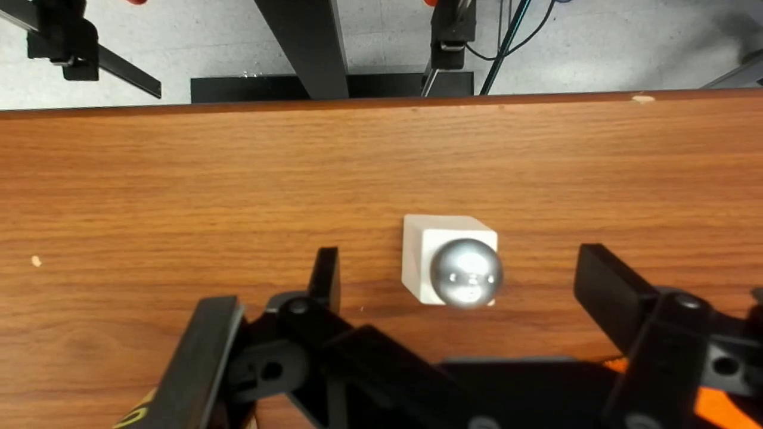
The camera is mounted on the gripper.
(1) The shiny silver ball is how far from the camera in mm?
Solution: 173 millimetres
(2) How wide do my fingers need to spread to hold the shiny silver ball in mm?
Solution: 29 millimetres
